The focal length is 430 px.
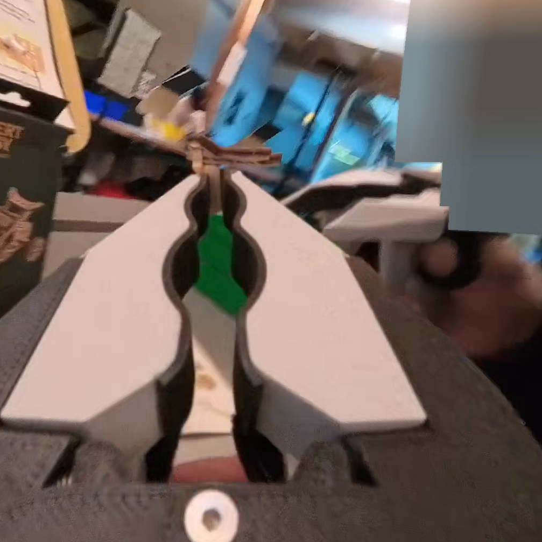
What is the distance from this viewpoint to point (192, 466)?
1.073ft

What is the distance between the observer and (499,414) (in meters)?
0.074

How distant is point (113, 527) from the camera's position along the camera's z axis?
0.051 meters

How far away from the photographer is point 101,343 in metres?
0.074

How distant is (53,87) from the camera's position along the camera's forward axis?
37.8cm

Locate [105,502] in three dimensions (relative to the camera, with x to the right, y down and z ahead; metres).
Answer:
(-0.020, 0.027, 0.052)

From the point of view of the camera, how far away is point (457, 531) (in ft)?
0.182

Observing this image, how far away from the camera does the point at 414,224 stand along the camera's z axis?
0.218 m

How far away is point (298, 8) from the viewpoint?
182.70 inches

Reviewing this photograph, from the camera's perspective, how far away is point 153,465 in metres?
0.294
